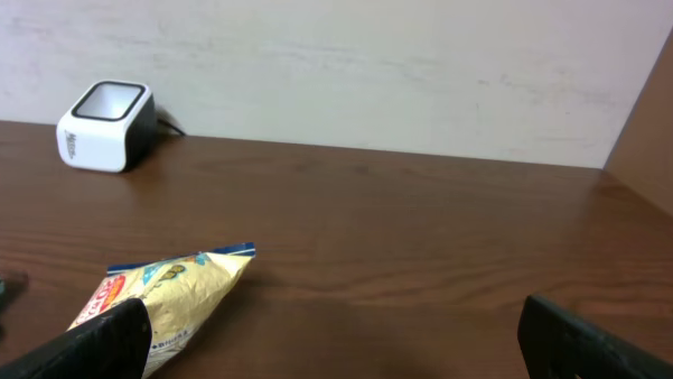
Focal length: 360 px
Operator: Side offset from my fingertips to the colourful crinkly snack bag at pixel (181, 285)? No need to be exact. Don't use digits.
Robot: Left: nine centimetres.
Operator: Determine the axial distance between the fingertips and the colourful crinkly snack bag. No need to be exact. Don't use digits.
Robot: Eleven centimetres.
